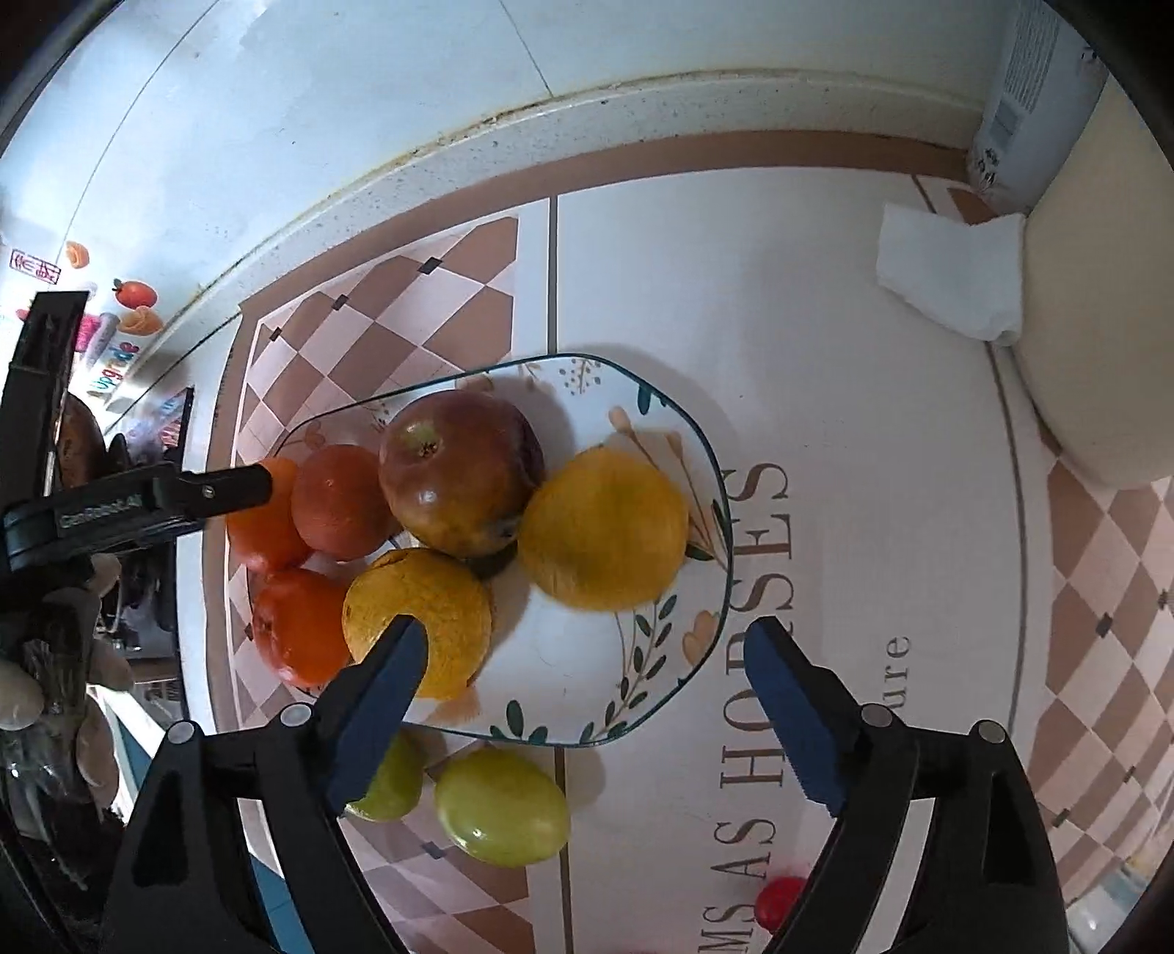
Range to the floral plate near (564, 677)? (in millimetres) Approximately 178 millimetres.
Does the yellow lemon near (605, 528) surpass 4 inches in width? No.
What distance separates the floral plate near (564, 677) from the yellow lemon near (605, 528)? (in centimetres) Approximately 8.3 centimetres.
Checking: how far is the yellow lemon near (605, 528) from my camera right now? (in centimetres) Approximately 13.0 centimetres.
